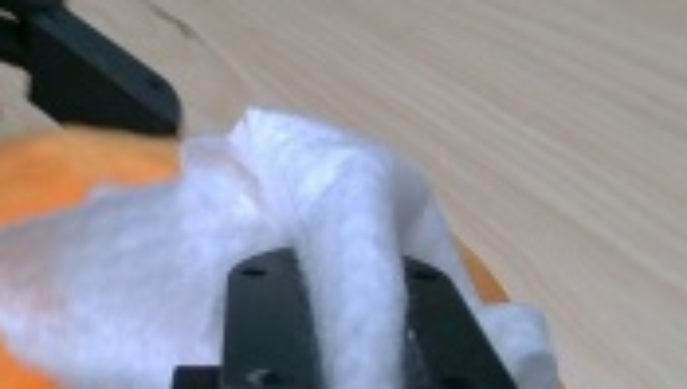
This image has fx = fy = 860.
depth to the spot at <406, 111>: 12.6 in
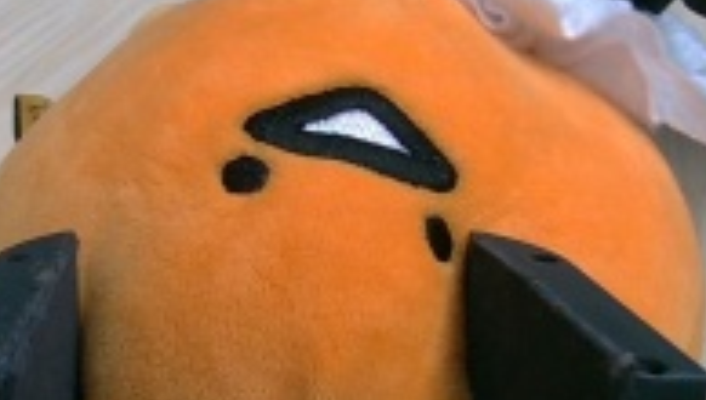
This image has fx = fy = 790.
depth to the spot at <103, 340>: 3.5 in
